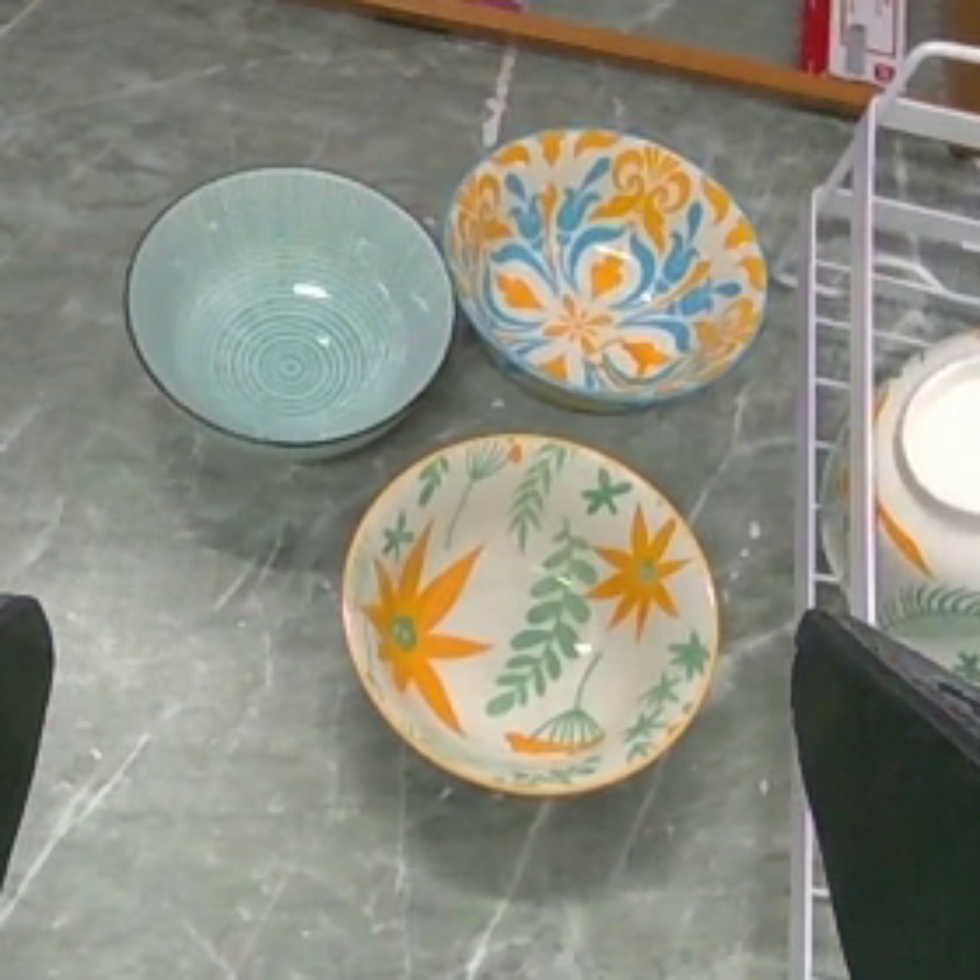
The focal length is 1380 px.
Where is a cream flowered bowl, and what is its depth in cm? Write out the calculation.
Location: (526, 596)
Opposite edges: (344, 614), (715, 614)
Span in the image = 715 - 344 = 371 px
True span ≈ 11.9 cm
Distance from the camera = focal length · true span / span in the image = 1380 · 11.9 / 371 = 44.3 cm
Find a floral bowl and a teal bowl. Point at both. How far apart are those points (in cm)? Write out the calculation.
Floral bowl: pixel (607, 264), depth ≈ 55.0 cm
Teal bowl: pixel (285, 288), depth ≈ 49.7 cm
Gap across the image ≈ 12.5 cm
Depth gap = 55.0 - 49.7 = 5.3 cm
Distance = √(gap across the image² + depth gap²) = √(12.5² + 5.3²) = 13.6 cm
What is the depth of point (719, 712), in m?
0.482
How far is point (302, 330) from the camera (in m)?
0.495
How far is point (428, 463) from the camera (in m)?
0.450
